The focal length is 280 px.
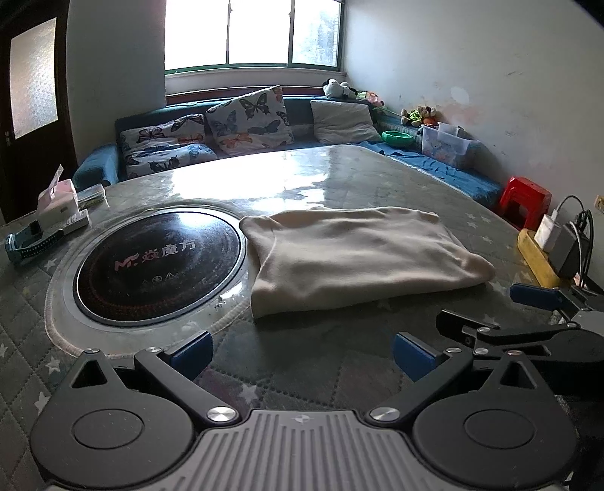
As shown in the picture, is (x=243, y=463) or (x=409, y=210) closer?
(x=243, y=463)

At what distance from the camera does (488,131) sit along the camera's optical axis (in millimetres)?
1647

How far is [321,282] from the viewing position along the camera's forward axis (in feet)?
0.844

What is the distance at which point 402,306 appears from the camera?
0.272m

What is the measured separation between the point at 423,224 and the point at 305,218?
0.540 feet

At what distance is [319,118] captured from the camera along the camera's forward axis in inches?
84.63

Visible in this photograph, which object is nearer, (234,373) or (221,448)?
(221,448)

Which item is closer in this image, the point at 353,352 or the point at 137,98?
the point at 353,352

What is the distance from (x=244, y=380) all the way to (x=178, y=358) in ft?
0.362

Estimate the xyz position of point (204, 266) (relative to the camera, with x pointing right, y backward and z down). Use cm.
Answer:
(-11.6, -31.3, 0.0)

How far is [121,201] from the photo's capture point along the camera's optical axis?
0.448m

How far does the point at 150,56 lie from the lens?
140.8 centimetres

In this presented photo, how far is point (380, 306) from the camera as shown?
271mm

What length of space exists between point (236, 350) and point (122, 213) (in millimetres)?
359

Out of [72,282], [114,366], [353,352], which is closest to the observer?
[114,366]

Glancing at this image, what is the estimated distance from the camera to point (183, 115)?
168.2 centimetres

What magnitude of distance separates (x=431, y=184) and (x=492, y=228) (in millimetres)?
190

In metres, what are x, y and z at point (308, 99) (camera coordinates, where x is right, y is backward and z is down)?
(0.040, -2.082, -1.416)

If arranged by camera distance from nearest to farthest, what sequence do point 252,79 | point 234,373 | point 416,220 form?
point 234,373 < point 416,220 < point 252,79

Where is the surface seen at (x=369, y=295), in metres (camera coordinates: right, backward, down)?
(0.062, -0.263, 0.028)

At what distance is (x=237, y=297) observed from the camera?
270 millimetres

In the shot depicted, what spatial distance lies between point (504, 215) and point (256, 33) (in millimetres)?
2885

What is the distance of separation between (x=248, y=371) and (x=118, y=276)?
0.694 ft
